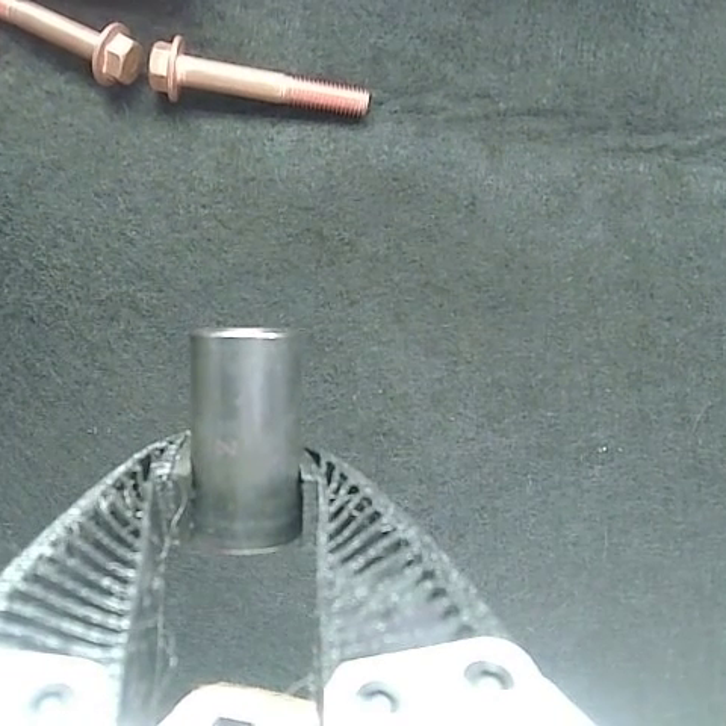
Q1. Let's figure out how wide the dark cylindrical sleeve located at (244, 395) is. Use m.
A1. 0.018 m, roughly.

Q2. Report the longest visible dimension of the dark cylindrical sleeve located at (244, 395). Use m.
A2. around 0.038 m

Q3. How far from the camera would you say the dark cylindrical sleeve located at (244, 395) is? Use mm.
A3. Somewhere near 112 mm.

